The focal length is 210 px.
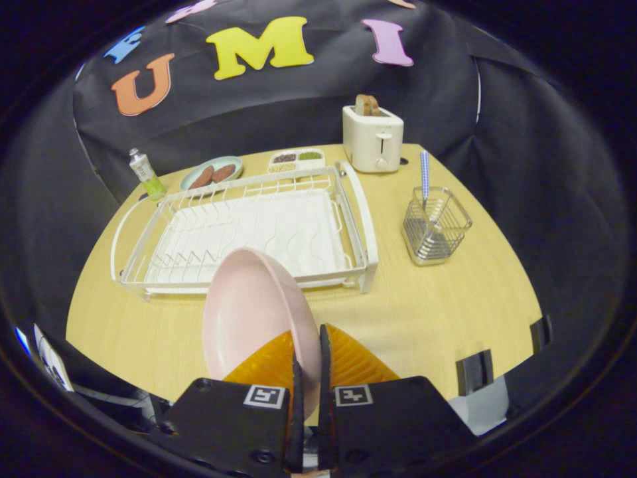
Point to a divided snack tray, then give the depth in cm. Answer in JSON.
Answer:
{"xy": [296, 159], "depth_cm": 58.2}

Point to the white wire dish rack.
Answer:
(359, 219)

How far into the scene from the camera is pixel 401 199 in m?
0.429

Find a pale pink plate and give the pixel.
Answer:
(253, 312)

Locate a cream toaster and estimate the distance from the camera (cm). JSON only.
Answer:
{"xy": [373, 138], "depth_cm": 42.3}

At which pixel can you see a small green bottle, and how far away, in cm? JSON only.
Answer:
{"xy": [146, 174], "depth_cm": 44.4}

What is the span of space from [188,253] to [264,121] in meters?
0.596

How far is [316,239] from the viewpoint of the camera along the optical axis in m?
0.353

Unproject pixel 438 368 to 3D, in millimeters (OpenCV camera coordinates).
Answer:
(152, 182, 185)

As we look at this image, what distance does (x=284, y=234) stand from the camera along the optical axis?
14.45 inches

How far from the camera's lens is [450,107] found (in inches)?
22.79

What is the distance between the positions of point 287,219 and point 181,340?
0.309 metres

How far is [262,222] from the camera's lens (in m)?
0.397

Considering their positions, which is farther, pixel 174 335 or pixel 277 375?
pixel 174 335

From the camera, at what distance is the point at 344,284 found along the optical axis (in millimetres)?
277

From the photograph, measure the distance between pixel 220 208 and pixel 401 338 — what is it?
0.452 m

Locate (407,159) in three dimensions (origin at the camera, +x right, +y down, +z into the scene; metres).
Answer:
(0.281, -0.291, 0.591)

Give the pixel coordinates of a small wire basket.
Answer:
(436, 232)

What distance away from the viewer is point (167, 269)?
1.080 ft

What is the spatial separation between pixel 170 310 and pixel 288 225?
0.912 ft

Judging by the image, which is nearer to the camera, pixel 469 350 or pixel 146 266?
pixel 469 350

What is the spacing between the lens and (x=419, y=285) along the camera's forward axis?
0.279 meters
